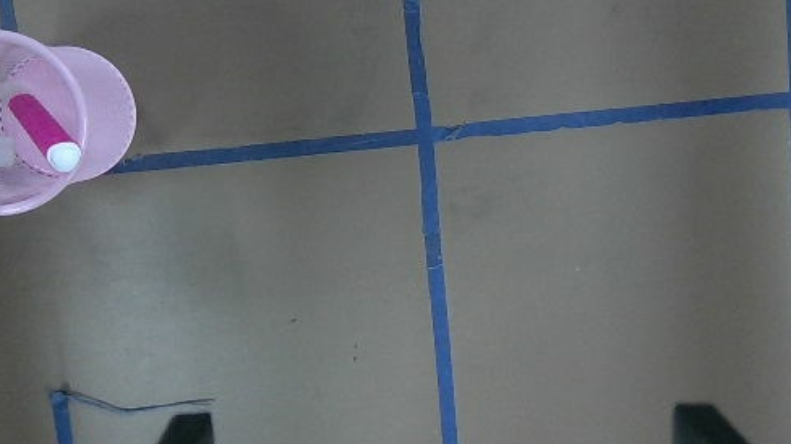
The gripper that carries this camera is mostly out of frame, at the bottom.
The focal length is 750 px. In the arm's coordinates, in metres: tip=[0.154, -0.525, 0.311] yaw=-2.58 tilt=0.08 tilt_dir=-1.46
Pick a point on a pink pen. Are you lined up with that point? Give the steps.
Pink pen: at (60, 149)
Going straight down, the gripper lands at: (386, 225)
Offset right in the image ≈ -0.155 m
Offset up in the image ≈ 0.056 m
Image right, in the arm's axes = (cos(yaw), sin(yaw)) = (cos(-2.58), sin(-2.58)) = (-0.846, -0.533)
Image up, in the arm's axes = (-sin(yaw), cos(yaw)) = (0.533, -0.846)
Move = offset right × image right + offset up × image up = -0.155 × (-0.846, -0.533) + 0.056 × (0.533, -0.846) = (0.161, 0.035) m
New position = tip + move = (0.154, -0.525) + (0.161, 0.035) = (0.315, -0.490) m
Distance to move = √(0.161² + 0.035²) = 0.165 m
Lined up (within 0.02 m)? 0.165 ≥ 0.02, so no
